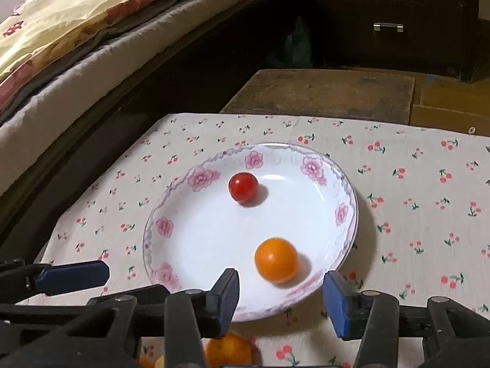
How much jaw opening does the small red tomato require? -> roughly 1.1 inches
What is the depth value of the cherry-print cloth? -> roughly 9.3 inches
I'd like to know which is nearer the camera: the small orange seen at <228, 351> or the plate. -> the small orange
